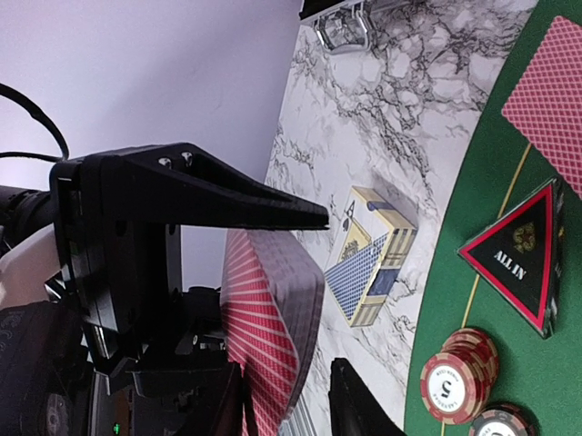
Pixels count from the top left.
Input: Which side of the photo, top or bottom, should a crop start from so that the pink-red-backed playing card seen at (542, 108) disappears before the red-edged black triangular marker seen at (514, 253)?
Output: Top.
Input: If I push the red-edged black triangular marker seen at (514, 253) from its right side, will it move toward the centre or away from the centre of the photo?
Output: Toward the centre.
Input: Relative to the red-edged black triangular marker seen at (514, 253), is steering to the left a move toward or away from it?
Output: Away from.
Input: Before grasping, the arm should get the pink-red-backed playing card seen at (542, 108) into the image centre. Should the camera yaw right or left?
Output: Right.
